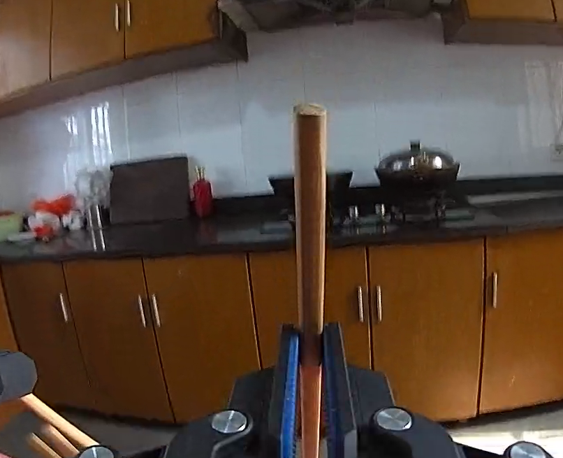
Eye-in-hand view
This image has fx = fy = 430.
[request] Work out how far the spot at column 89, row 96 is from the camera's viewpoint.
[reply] 2.023 meters
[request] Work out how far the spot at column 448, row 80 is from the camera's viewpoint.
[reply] 1.711 meters
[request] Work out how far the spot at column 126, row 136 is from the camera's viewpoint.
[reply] 2.011 meters
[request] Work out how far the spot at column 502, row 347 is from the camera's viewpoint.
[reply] 1.289 meters
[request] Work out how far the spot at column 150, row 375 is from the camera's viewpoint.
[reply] 1.529 meters
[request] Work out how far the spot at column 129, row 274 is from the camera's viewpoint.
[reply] 1.466 meters
